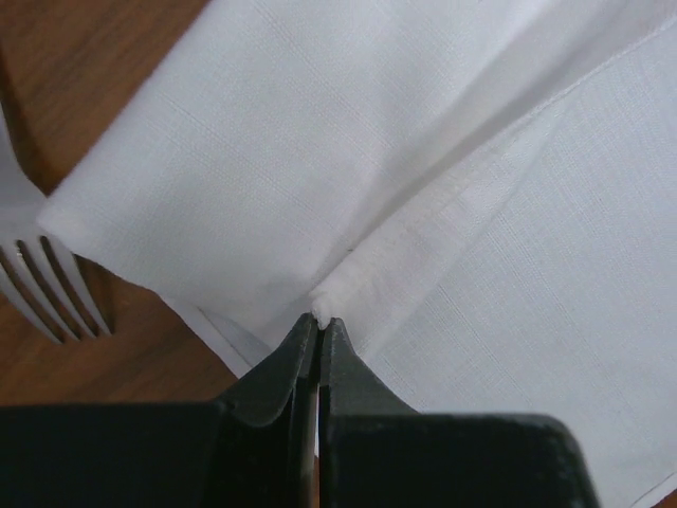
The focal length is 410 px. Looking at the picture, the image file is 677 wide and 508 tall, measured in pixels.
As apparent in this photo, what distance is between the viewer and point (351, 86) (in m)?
0.147

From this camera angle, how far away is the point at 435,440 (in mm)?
32

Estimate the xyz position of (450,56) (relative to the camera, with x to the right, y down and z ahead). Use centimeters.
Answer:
(3.8, -7.3, 14.9)

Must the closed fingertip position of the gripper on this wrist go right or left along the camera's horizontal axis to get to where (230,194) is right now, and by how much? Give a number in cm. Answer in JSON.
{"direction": "left", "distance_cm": 3.4}

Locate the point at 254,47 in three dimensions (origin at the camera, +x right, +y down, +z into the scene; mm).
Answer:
(-31, -71, 138)

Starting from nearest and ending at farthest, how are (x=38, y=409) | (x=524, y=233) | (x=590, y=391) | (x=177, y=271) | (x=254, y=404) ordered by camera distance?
(x=38, y=409) < (x=254, y=404) < (x=177, y=271) < (x=524, y=233) < (x=590, y=391)

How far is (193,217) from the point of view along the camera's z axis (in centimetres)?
14.9

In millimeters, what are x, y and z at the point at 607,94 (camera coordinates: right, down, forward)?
(106, -65, 164)

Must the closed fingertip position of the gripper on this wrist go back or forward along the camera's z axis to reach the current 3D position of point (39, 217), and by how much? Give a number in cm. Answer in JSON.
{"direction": "back", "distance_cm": 1.9}

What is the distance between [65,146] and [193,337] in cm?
8.2

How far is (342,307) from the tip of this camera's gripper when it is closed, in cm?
1.6

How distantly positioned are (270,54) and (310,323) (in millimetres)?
92

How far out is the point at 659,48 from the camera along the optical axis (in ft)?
0.533

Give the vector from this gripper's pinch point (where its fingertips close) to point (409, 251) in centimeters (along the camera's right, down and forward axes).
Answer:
(3.4, -2.7, 1.6)

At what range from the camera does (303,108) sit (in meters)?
0.147

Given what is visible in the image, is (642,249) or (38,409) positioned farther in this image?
(642,249)

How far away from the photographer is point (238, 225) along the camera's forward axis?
0.153m

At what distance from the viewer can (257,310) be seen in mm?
163

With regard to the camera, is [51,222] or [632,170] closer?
[51,222]

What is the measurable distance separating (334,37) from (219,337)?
120 mm

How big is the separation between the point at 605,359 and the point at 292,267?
156 millimetres

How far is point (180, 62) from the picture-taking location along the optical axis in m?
0.136

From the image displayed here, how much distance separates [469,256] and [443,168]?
0.127ft

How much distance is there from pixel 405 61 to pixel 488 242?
7.9 cm

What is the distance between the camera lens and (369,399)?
7.7 centimetres

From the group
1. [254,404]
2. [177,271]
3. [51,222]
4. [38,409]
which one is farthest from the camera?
[177,271]
